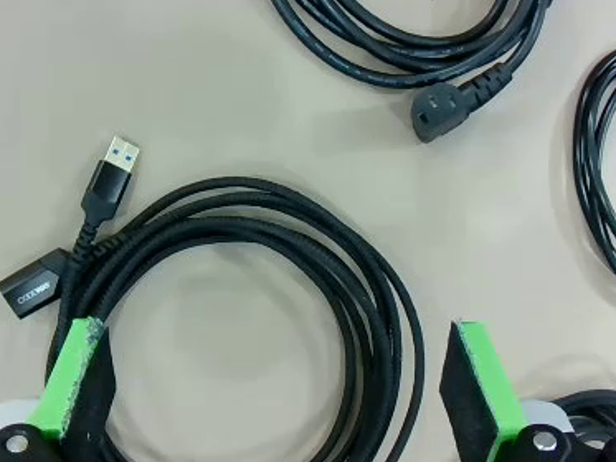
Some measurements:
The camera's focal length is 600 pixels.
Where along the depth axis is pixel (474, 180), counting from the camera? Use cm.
28.0cm
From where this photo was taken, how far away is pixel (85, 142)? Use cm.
23.6cm
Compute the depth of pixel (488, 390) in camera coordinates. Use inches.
4.3in
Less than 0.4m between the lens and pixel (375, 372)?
Yes
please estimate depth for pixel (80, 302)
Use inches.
8.7in
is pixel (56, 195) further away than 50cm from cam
No
